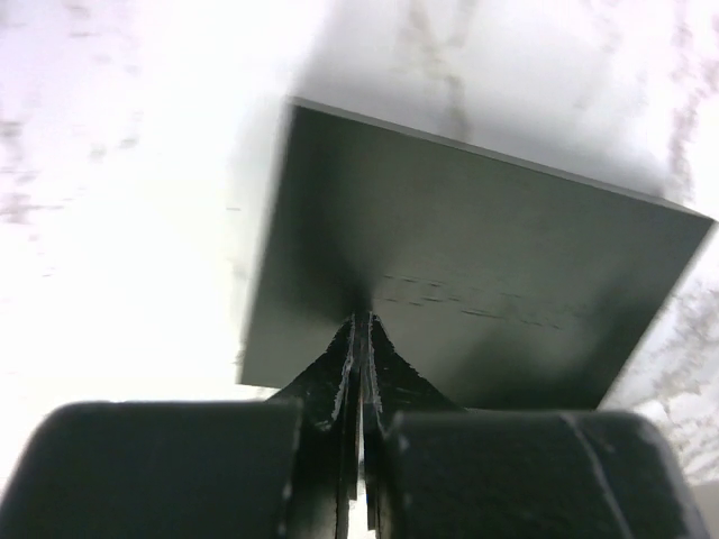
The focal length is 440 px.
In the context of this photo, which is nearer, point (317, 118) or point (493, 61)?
point (317, 118)

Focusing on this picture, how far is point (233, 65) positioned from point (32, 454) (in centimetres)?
13.0

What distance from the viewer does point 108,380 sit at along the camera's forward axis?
0.587ft

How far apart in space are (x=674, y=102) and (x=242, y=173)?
161 mm

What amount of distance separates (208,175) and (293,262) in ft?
0.143

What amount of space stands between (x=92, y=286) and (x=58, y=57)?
0.076m

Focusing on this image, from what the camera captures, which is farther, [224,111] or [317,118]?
[224,111]

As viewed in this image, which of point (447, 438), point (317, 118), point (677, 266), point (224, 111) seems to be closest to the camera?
point (447, 438)

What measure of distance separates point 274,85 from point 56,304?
0.371 feet

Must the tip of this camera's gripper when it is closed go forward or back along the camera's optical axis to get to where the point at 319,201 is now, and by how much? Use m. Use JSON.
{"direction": "back", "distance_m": 0.018}

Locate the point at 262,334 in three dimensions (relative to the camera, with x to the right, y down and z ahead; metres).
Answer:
(-0.035, 0.021, 0.151)

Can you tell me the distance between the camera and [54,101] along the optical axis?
132mm

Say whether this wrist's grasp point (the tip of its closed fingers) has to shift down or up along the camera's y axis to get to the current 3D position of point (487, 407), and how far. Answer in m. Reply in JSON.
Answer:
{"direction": "down", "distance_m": 0.039}

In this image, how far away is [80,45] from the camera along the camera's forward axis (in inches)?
4.99

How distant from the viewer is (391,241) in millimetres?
141

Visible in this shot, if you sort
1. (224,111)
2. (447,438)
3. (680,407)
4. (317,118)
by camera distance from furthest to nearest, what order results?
1. (680,407)
2. (224,111)
3. (317,118)
4. (447,438)

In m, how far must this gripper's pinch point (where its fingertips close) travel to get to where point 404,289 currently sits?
0.020

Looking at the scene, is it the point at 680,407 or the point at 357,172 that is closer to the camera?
the point at 357,172

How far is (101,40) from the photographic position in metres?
0.127

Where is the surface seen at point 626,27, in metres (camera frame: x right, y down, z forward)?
(0.089, -0.083, 0.149)

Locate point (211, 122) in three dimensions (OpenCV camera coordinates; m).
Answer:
(-0.050, -0.048, 0.142)

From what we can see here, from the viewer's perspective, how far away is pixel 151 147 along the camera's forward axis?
0.142 metres

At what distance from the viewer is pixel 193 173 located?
14.8cm

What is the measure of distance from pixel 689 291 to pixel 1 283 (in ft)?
0.942

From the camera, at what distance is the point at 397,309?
154 mm

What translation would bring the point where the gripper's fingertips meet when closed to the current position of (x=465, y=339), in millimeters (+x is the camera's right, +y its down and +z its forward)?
(39, 7, 17)

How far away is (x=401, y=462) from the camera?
0.107ft
